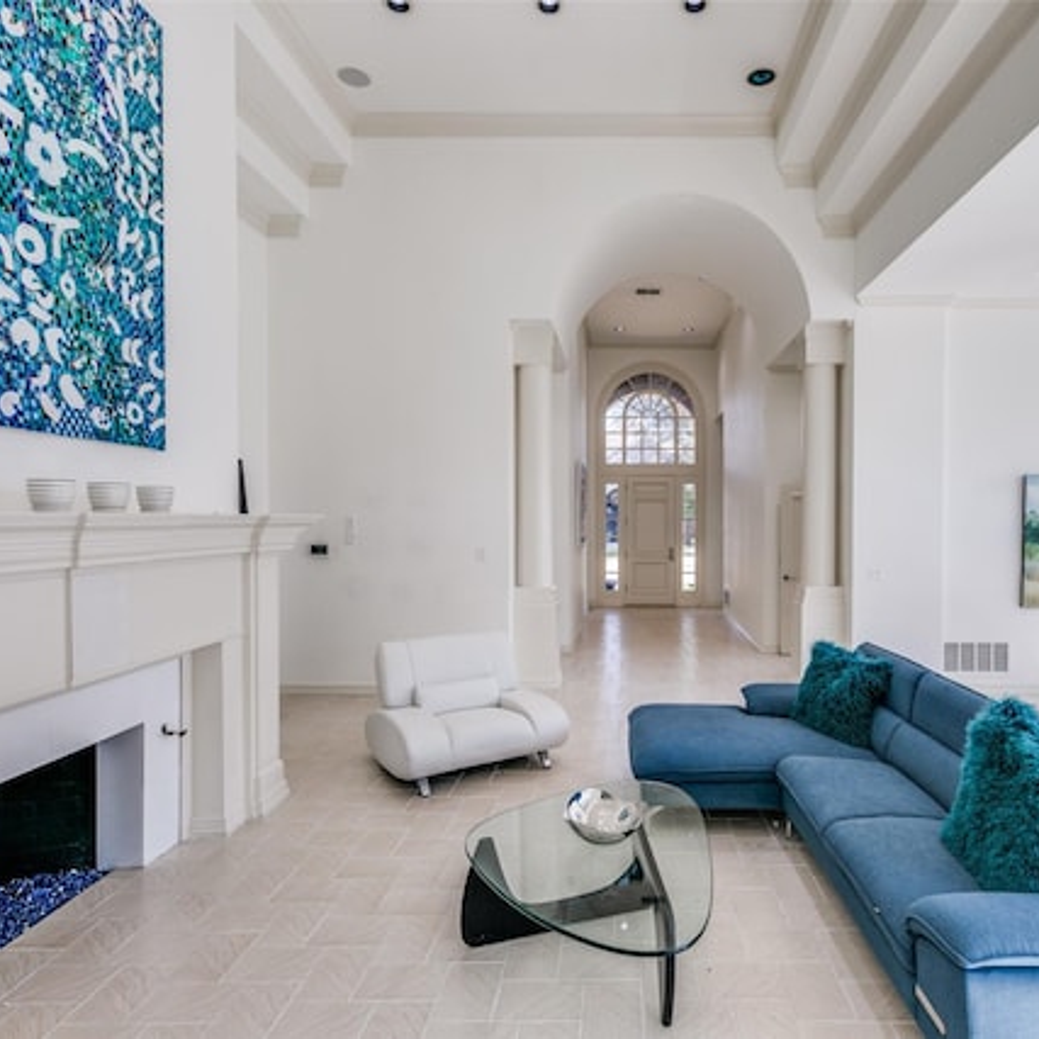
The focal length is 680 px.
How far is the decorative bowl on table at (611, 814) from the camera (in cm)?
258.2
